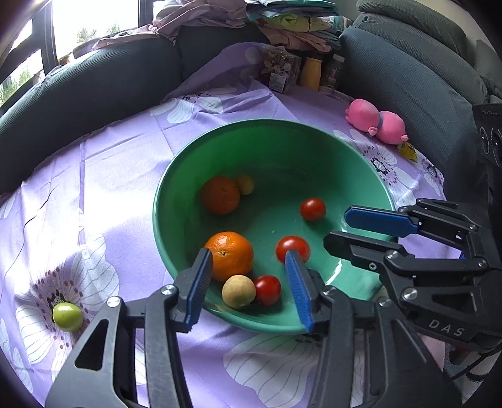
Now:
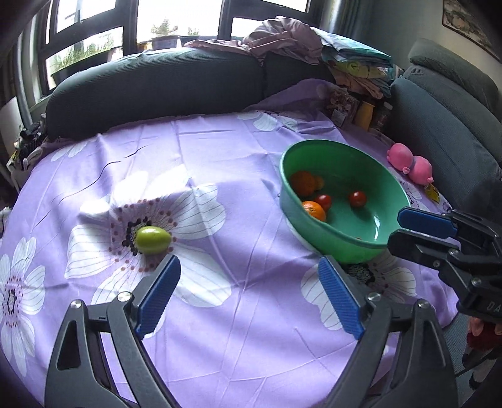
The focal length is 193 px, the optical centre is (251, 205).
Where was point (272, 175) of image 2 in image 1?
hidden
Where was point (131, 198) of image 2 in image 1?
[40, 270]
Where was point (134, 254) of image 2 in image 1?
[63, 331]
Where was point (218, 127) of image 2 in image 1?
[125, 135]
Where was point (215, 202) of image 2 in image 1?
[104, 263]
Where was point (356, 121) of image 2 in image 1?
[301, 82]
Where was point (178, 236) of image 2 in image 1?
[87, 308]
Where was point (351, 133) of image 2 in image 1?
[297, 96]
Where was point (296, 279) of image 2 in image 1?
[215, 360]
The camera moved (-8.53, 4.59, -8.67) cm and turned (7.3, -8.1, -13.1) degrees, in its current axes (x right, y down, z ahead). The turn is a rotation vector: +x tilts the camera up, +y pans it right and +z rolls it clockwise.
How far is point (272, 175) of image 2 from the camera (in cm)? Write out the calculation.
Same point in image 1: hidden, so can't triangulate
Estimated depth ~ 31.5 cm
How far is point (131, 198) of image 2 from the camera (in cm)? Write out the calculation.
Same point in image 1: (40, 270)
Lens distortion: too large to triangulate
Estimated depth ~ 22.5 cm
